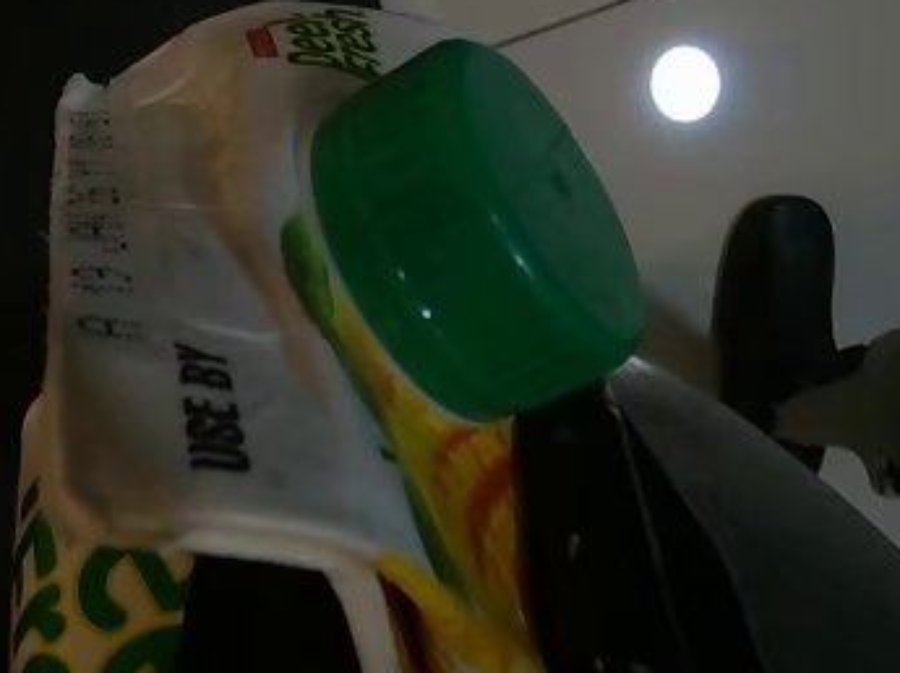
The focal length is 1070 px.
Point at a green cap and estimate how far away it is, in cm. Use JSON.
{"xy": [481, 254], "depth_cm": 7.1}
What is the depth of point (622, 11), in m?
0.64
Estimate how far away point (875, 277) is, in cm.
65.3
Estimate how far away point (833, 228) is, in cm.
65.1
